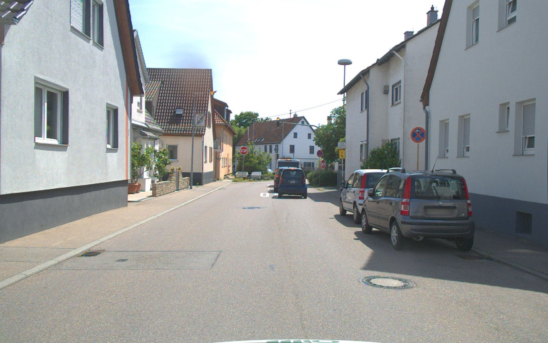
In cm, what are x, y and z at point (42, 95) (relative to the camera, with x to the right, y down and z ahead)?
(-534, -158, 1045)

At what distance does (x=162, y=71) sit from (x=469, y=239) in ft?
118

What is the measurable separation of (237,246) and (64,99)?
5894mm

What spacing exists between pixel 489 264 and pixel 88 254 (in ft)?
23.0

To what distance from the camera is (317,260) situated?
7.79m

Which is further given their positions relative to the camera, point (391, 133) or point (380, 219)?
point (391, 133)

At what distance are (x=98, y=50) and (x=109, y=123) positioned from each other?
2674mm

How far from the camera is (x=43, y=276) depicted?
6.52 meters

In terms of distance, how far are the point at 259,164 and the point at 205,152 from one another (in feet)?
65.4

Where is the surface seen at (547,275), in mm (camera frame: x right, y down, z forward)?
(4020, 1524, 6901)

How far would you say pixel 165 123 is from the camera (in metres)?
37.3

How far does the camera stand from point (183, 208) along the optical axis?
17546 mm

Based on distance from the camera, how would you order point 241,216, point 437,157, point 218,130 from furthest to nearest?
point 218,130
point 437,157
point 241,216

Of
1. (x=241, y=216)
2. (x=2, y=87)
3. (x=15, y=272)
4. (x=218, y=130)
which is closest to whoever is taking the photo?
(x=15, y=272)

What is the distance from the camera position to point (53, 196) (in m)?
10.8

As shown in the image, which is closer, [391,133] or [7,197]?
[7,197]

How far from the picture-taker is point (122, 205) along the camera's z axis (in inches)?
636

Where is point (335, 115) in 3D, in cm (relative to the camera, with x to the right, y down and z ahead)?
(523, -472, 4257)

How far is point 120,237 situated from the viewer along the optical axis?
1029 centimetres

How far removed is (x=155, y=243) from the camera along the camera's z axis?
928 centimetres

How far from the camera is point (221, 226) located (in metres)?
12.0

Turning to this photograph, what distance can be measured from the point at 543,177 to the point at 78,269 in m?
9.00

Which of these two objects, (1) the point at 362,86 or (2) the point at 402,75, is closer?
(2) the point at 402,75
